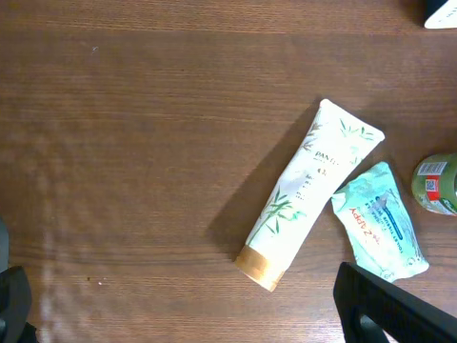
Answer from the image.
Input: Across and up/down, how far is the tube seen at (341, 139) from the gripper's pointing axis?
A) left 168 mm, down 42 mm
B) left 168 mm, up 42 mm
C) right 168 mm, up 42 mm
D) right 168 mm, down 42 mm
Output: D)
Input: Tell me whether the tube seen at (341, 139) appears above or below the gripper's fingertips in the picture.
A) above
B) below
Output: A)
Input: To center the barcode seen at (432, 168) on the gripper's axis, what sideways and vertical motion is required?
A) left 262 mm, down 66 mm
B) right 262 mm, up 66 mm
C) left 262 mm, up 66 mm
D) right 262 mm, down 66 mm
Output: D)
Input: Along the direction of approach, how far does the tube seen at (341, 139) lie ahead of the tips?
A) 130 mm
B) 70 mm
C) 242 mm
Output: C)
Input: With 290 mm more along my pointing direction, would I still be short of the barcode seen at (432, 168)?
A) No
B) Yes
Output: A)
